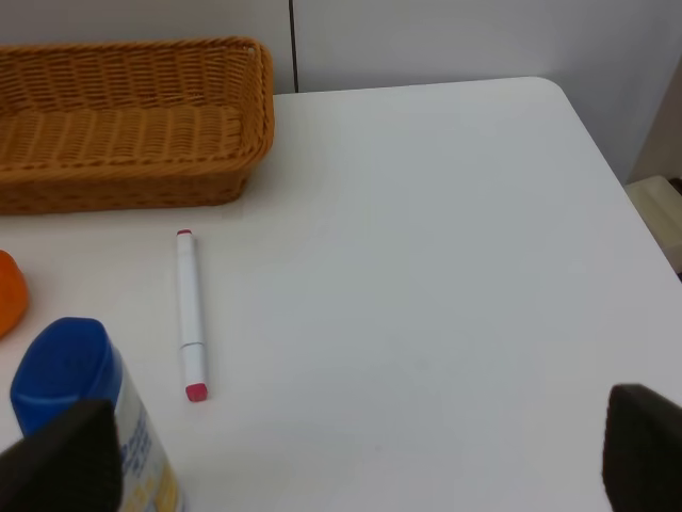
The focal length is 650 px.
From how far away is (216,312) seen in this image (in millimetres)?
465

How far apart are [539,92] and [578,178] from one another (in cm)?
13.7

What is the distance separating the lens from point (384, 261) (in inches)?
19.66

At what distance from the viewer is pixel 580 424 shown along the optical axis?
408 millimetres

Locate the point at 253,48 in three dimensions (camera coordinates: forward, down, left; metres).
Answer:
(0.607, -0.195, 0.085)

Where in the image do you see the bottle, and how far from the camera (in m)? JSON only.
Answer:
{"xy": [134, 435], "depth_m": 0.270}

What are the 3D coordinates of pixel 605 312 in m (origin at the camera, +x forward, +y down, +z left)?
(0.468, 0.039, -0.187)

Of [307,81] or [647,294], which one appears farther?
[307,81]

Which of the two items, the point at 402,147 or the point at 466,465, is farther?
the point at 402,147

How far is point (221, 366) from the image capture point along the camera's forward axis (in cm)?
43.3

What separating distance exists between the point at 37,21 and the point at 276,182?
28.5 cm

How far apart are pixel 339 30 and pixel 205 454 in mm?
438

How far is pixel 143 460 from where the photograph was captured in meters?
0.281

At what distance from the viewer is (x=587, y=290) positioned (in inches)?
18.98

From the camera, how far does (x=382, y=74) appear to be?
0.689 meters

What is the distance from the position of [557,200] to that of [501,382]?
0.196 m

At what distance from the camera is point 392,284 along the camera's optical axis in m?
0.484

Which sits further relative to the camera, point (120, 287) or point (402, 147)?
point (402, 147)
